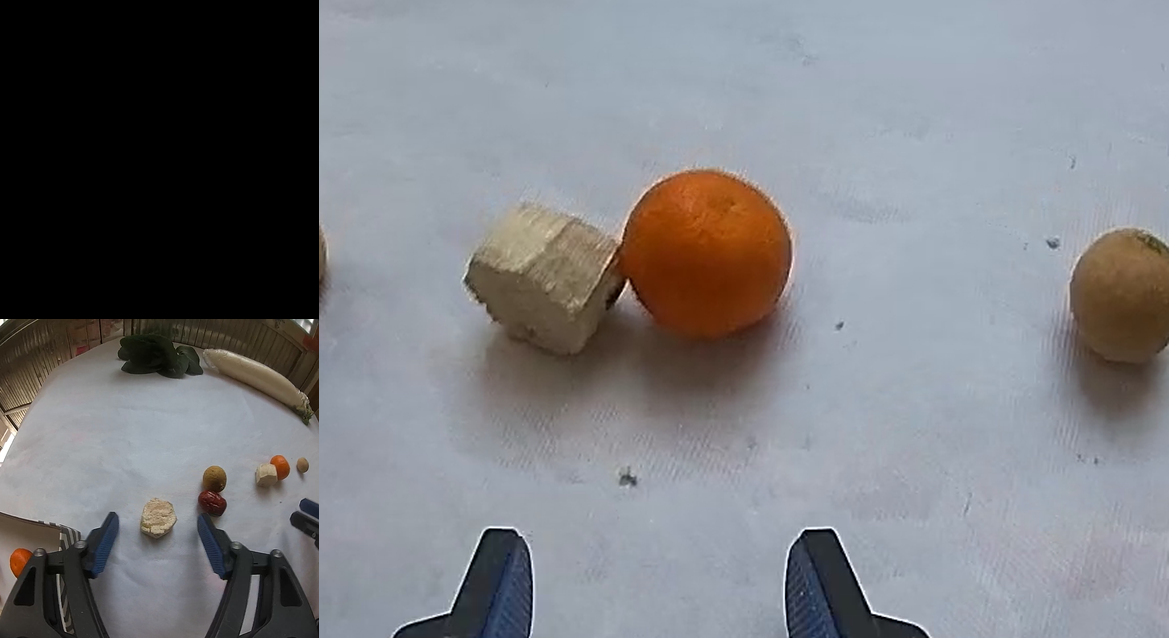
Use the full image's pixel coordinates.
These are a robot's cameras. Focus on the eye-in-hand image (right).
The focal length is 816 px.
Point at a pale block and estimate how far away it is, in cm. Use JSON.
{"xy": [544, 277], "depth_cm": 14.9}
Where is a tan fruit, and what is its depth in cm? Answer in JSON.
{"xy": [1129, 295], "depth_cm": 12.7}
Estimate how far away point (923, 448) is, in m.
0.14
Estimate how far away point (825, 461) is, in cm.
14.3
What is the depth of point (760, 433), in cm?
14.8
